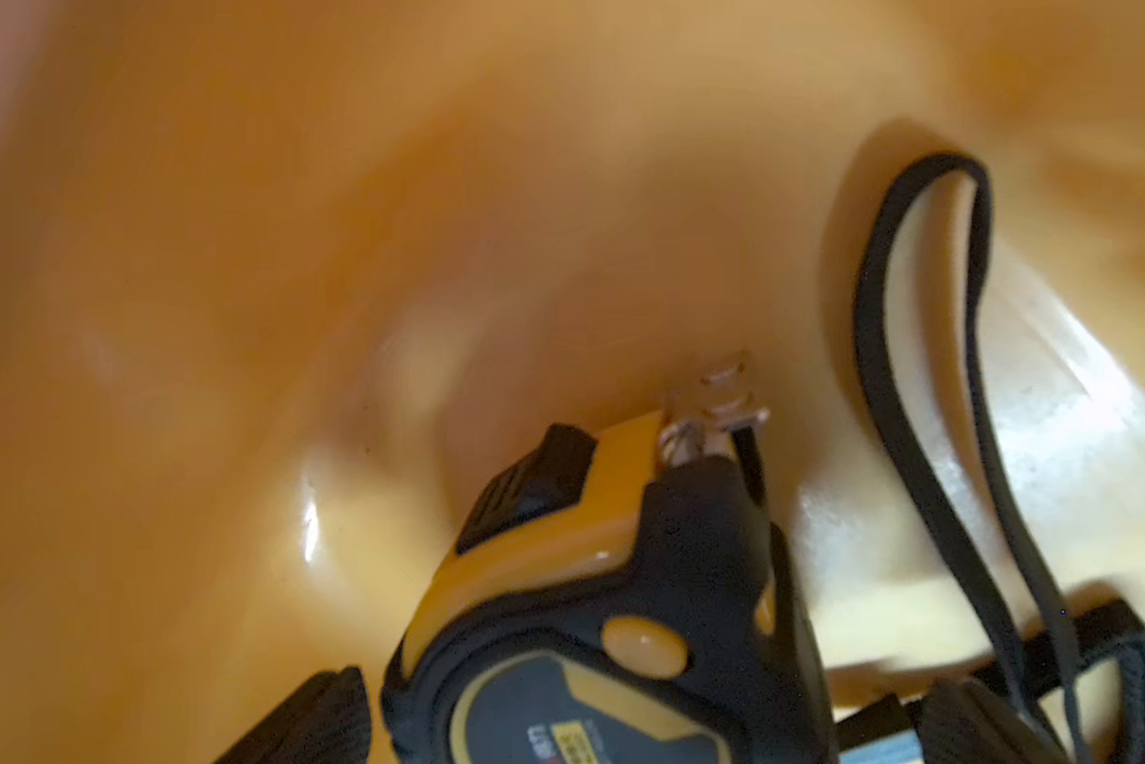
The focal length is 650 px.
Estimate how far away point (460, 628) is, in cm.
8.0
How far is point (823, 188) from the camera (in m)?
0.092
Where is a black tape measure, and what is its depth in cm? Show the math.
Pixel: (612, 716)
Edges: (382, 693), (799, 601)
Size in pixels = sqrt((799 - 382)^2 + (693 - 601)^2) = 427 px
Real size ≈ 5.6 cm
Distance = focal length * real size / size in pixels = 650 * 5.6 / 427 = 8.5 cm
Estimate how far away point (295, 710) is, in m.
0.084
